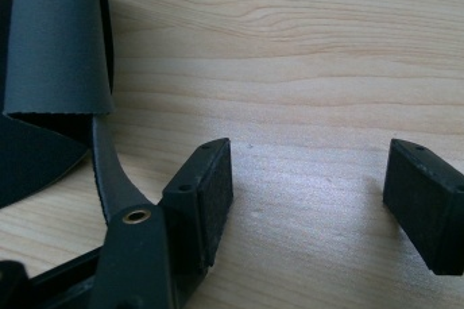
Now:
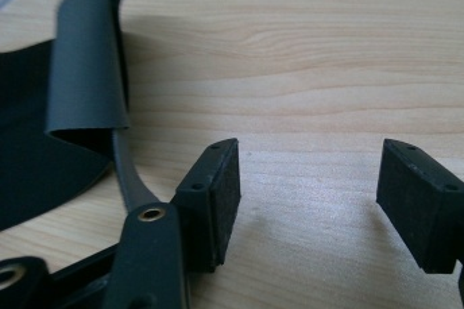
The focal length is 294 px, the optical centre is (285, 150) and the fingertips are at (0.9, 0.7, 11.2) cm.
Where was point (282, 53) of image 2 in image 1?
[286, 34]
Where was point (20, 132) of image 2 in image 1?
out of view
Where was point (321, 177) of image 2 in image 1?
[331, 176]
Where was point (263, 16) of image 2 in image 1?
out of view
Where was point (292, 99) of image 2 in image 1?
[297, 86]
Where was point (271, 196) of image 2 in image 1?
[275, 196]
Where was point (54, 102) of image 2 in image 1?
[15, 77]
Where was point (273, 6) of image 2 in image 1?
out of view
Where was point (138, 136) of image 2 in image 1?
[121, 120]
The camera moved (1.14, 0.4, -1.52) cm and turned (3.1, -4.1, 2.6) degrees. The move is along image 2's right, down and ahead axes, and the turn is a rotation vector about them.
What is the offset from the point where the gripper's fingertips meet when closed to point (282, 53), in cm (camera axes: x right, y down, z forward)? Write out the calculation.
Match in image 1: (286, 34)
Lens distortion: small
Corrected for the turn = (286, 34) rotated by (-3.1, 4.1, -2.6) degrees = (302, 51)
Disparity in x = 302 - 282 = 20 px
Pixels from centre = 302 - 285 = 17 px
Depth = (focal length * move right - pixels from centre * move ahead) / disparity = (294 * 1.14 - 17 * (-1.52)) / 20 = (335.16 - (-25.84)) / 20 = 361 / 20 = 18.1 cm
Right of the camera = (x - centre x) * depth / focal length = (282 - 285) * 18.1 / 294 = -0.2 cm
Down from the camera = (y - centre y) * depth / focal length = (53 - 150) * 18.1 / 294 = -6.0 cm
From the fingertips = (right, down, depth) - fingertips = (-0.2, -6.0, 18.1) - (0.9, 0.7, 11.2) = (-1.1, -6.7, 6.9) cm
Is that point where the fingertips would close? no
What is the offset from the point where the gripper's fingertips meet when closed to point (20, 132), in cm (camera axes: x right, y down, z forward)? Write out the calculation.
Match in image 1: out of view, so can't triangulate
Depth by eye: about 15.4 cm
Right of the camera = (x - centre x) * depth / focal length = (20 - 285) * 15.4 / 294 = -13.9 cm
Down from the camera = (y - centre y) * depth / focal length = (132 - 150) * 15.4 / 294 = -0.9 cm
From the fingertips = (right, down, depth) - fingertips = (-13.9, -0.9, 15.4) - (0.9, 0.7, 11.2) = (-14.8, -1.6, 4.2) cm
Is that point where the fingertips would close? no
